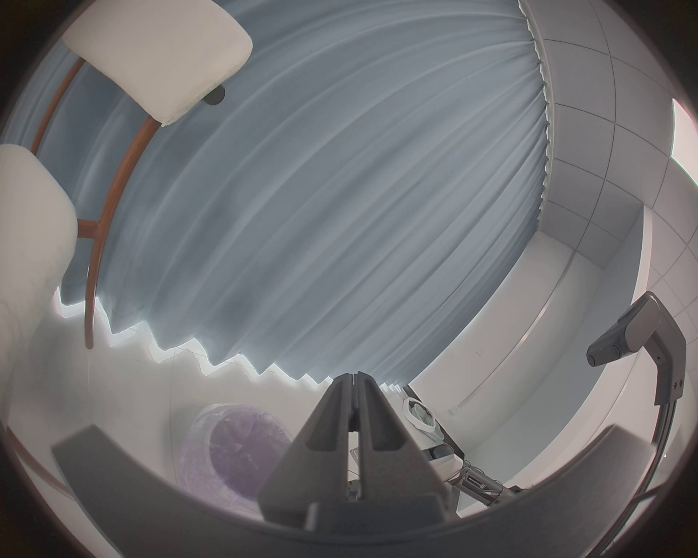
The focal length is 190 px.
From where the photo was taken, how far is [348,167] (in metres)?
0.50

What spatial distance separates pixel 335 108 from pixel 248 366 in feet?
3.52

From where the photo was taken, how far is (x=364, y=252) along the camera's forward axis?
715 millimetres

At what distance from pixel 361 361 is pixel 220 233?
1035 mm

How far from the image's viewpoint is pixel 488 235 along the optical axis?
1022 millimetres

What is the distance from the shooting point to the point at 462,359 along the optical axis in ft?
5.70

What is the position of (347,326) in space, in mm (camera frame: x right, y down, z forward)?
(-10, 233, 907)

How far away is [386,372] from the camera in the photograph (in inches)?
54.74

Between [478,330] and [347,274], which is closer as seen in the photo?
[347,274]

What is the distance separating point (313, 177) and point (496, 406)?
7.815 ft

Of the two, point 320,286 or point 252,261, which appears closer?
point 252,261

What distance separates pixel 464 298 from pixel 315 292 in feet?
3.87

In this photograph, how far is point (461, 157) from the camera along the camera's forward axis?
25.33 inches

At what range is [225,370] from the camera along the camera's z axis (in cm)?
68.5

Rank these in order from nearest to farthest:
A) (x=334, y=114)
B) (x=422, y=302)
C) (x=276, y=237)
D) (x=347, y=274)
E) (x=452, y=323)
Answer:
(x=334, y=114) < (x=276, y=237) < (x=347, y=274) < (x=422, y=302) < (x=452, y=323)

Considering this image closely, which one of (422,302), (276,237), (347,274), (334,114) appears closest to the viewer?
(334,114)

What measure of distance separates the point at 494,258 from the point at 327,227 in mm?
1375

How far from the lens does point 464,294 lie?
1278 millimetres

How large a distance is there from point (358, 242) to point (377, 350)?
737 mm

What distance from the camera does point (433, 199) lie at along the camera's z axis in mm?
684

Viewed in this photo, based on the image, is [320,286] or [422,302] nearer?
[320,286]

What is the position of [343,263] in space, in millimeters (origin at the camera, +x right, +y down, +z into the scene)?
(-20, -62, 715)

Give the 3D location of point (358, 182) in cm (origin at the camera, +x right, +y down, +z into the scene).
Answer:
(2.9, -29.4, 52.8)
